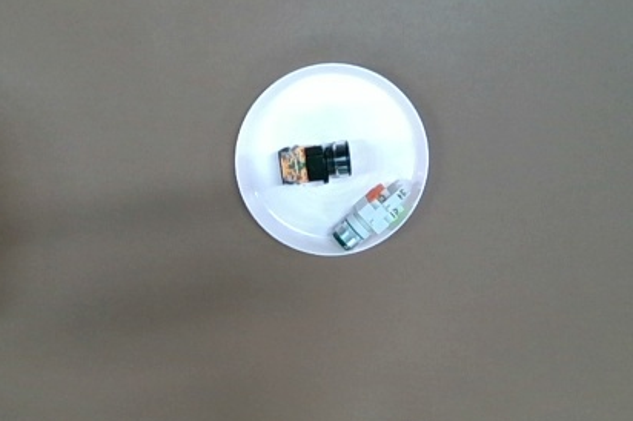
Width across the plate, please. Reply in plain English.
Answer: The width across the plate works out to 18.5 cm.
Work out how far the switch at pixel (317, 165) is from the plate at pixel (294, 105). Reply in plain English.
Answer: A straight line from the switch to the plate would be 6.3 cm long.
Guess how far the plate is from the lens. Reply in plain English.
Answer: The range from the camera to the plate is 57.1 cm.
